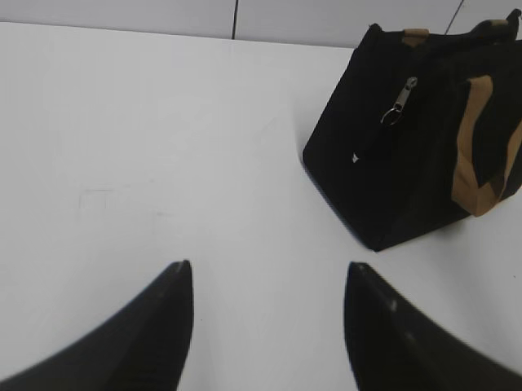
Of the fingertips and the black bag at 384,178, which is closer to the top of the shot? the black bag at 384,178
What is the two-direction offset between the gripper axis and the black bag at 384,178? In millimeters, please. right by 113 millimeters, down by 58 millimeters
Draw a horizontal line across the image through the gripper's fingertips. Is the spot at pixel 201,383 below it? yes
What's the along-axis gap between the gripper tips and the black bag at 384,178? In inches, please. 10.3 inches
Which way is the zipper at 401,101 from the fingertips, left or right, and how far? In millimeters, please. right by 113 millimeters
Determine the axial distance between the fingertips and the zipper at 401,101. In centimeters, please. 24.2 centimeters
